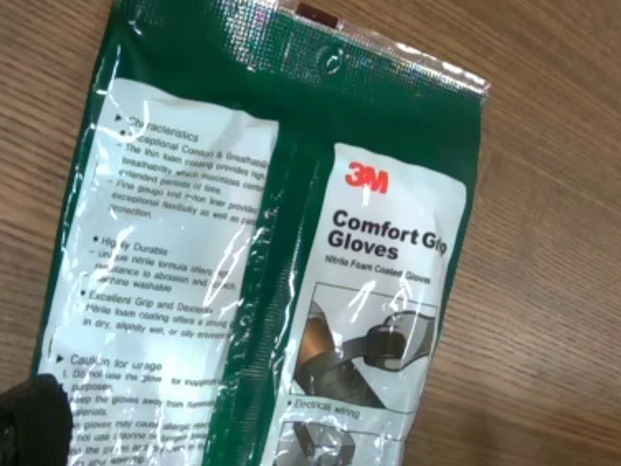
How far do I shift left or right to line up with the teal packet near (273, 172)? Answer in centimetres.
left 2.4

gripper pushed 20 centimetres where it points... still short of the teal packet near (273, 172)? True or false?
false

